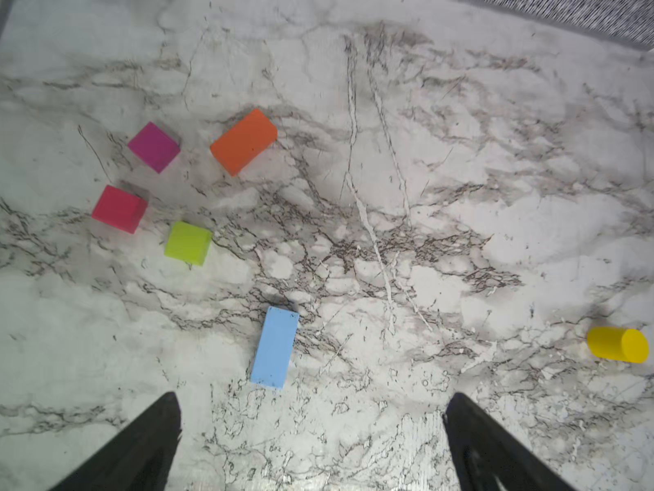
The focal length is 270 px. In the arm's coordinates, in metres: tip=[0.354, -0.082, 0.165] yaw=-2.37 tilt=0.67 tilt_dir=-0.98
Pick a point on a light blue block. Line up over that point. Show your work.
Light blue block: at (274, 348)
Where the gripper would land: (286, 350)
Offset right in the picture: about -0.009 m
Offset up in the picture: about 0.002 m
Picture right, in the arm's axes = (cos(yaw), sin(yaw)) = (cos(-2.37), sin(-2.37)) = (-0.717, -0.697)
Picture up, in the arm's axes = (-sin(yaw), cos(yaw)) = (0.697, -0.717)
Move = offset right * picture right + offset up * picture up = -0.009 * (-0.717, -0.697) + 0.002 * (0.697, -0.717) = (0.008, 0.005) m
Target = tip + move = (0.354, -0.082) + (0.008, 0.005) = (0.362, -0.077) m
Length of the move = sqrt(0.008^2 + 0.005^2) = 0.009 m
Lined up already (within 0.02 m)? 0.009 < 0.02, so yes
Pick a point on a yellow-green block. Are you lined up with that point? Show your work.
Yellow-green block: at (190, 239)
Where the gripper would land: (286, 350)
Offset right in the picture: about -0.084 m
Offset up in the picture: about 0.089 m
Picture right, in the arm's axes = (cos(yaw), sin(yaw)) = (cos(-2.37), sin(-2.37)) = (-0.717, -0.697)
Picture up, in the arm's axes = (-sin(yaw), cos(yaw)) = (0.697, -0.717)
Move = offset right * picture right + offset up * picture up = -0.084 * (-0.717, -0.697) + 0.089 * (0.697, -0.717) = (0.122, -0.005) m
Target = tip + move = (0.354, -0.082) + (0.122, -0.005) = (0.476, -0.087) m
Length of the move = sqrt(0.122^2 + (-0.005)^2) = 0.122 m
Lined up (within 0.02 m)? 0.122 >= 0.02, so no
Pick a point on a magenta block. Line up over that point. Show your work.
Magenta block: at (152, 145)
Where the gripper would land: (286, 350)
Offset right in the picture: about -0.123 m
Offset up in the picture: about 0.170 m
Picture right, in the arm's axes = (cos(yaw), sin(yaw)) = (cos(-2.37), sin(-2.37)) = (-0.717, -0.697)
Picture up, in the arm's axes = (-sin(yaw), cos(yaw)) = (0.697, -0.717)
Move = offset right * picture right + offset up * picture up = -0.123 * (-0.717, -0.697) + 0.170 * (0.697, -0.717) = (0.207, -0.036) m
Target = tip + move = (0.354, -0.082) + (0.207, -0.036) = (0.561, -0.118) m
Length of the move = sqrt(0.207^2 + (-0.036)^2) = 0.210 m
Lined up already (within 0.02 m)? 0.210 >= 0.02, so no
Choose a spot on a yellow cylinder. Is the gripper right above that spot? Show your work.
Yellow cylinder: at (615, 343)
Where the gripper would land: (286, 350)
Offset right in the picture: about 0.318 m
Offset up in the picture: about -0.001 m
Picture right, in the arm's axes = (cos(yaw), sin(yaw)) = (cos(-2.37), sin(-2.37)) = (-0.717, -0.697)
Picture up, in the arm's axes = (-sin(yaw), cos(yaw)) = (0.697, -0.717)
Move = offset right * picture right + offset up * picture up = 0.318 * (-0.717, -0.697) + (-0.001) * (0.697, -0.717) = (-0.229, -0.221) m
Target = tip + move = (0.354, -0.082) + (-0.229, -0.221) = (0.125, -0.303) m
Length of the move = sqrt((-0.229)^2 + (-0.221)^2) = 0.318 m
Lined up (within 0.02 m)? 0.318 >= 0.02, so no
